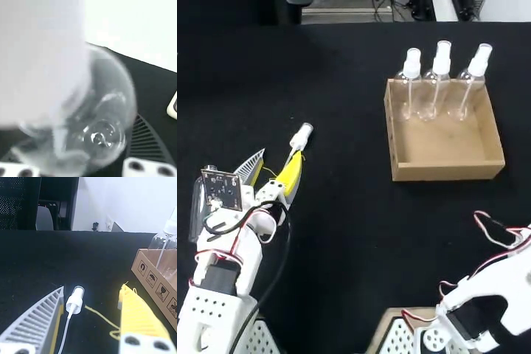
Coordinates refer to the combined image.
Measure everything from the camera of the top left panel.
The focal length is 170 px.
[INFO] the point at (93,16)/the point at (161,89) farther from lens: The point at (93,16).
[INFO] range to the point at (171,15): 27.1 centimeters.
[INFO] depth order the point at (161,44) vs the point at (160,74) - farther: The point at (161,44).
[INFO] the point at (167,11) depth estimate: 27.1 centimeters.
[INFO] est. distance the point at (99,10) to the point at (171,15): 12.6 centimeters.
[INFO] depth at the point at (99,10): 32.1 centimeters.
